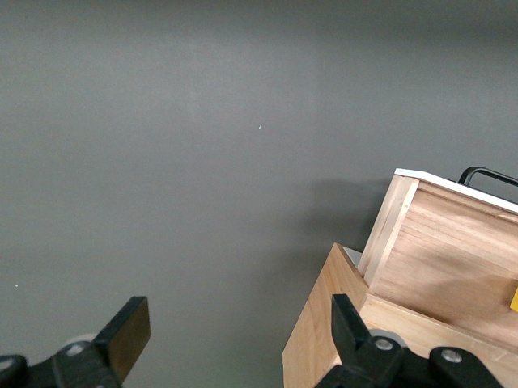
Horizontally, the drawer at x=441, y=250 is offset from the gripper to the right.
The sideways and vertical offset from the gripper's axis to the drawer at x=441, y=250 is 0.28 m to the right and 0.04 m down.
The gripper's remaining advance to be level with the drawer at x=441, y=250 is 0.30 m.
